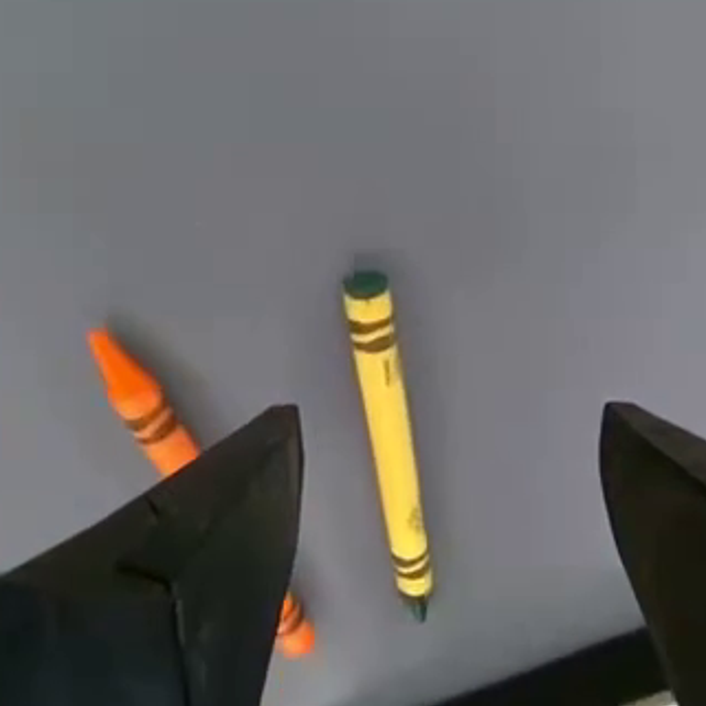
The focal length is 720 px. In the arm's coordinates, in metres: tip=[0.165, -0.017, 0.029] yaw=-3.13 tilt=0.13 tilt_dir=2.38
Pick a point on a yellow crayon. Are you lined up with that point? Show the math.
Yellow crayon: pixel (368, 284)
Spot straight below the gripper: (425, 345)
Gap right in the picture: about -0.012 m
Gap up in the picture: about 0.015 m
Picture right, in the arm's axes = (cos(yaw), sin(yaw)) = (cos(-3.13), sin(-3.13)) = (-1.000, -0.012)
Picture up, in the arm's axes = (-sin(yaw), cos(yaw)) = (0.012, -1.000)
Move = gap right * picture right + gap up * picture up = -0.012 * (-1.000, -0.012) + 0.015 * (0.012, -1.000) = (0.012, -0.015) m
Target = tip + move = (0.165, -0.017) + (0.012, -0.015) = (0.177, -0.032) m
Length of the move = sqrt(0.012^2 + (-0.015)^2) = 0.019 m
Lined up (within 0.02 m)? 0.019 < 0.02, so yes
